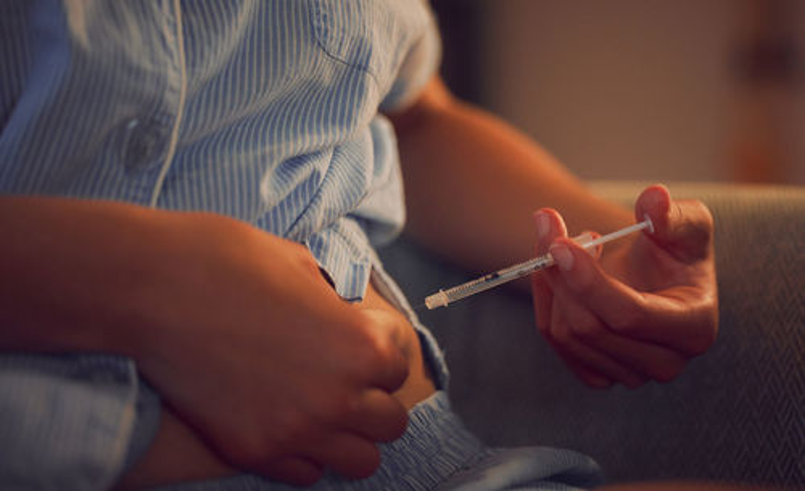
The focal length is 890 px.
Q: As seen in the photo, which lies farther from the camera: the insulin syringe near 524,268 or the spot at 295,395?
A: the insulin syringe near 524,268
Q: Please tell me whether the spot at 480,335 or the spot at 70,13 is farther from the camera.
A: the spot at 480,335
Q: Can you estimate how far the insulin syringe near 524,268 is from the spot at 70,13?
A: approximately 23.1 centimetres
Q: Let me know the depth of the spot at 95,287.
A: approximately 32.1 centimetres
